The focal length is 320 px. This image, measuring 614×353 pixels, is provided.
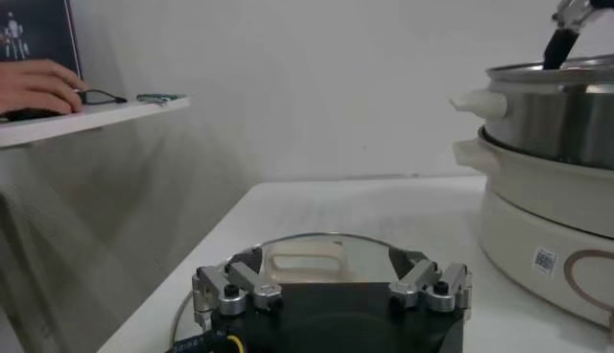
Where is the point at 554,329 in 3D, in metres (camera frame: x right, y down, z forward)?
(0.218, 0.134, 0.279)

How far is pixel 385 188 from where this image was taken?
0.623m

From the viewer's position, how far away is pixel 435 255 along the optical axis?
1.312ft

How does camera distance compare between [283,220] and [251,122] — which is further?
[251,122]

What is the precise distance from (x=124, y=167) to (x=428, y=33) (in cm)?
75.7

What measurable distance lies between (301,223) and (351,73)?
0.323m

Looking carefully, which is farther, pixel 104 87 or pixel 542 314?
pixel 104 87

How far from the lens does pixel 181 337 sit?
0.301 m

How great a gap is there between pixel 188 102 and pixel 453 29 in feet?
1.663

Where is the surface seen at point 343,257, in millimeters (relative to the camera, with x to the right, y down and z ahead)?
(33, 76, 306)

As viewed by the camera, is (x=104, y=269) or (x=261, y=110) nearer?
(x=261, y=110)

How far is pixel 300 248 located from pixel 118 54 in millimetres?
677

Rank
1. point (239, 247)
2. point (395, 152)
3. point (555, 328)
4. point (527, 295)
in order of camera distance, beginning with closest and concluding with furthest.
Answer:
1. point (555, 328)
2. point (527, 295)
3. point (239, 247)
4. point (395, 152)

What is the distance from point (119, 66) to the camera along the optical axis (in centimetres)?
71.6

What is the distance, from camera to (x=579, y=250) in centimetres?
26.2

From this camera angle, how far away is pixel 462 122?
2.045 feet

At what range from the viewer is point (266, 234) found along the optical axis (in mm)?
489

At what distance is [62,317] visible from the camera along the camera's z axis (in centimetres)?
99.4

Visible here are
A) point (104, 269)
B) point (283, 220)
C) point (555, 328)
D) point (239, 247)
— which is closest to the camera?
point (555, 328)

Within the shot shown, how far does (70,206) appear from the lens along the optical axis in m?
0.852

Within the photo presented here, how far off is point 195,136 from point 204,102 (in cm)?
8.5

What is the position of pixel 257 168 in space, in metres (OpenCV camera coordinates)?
(-0.122, -0.026, 0.732)

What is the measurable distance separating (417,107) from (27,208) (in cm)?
107.0
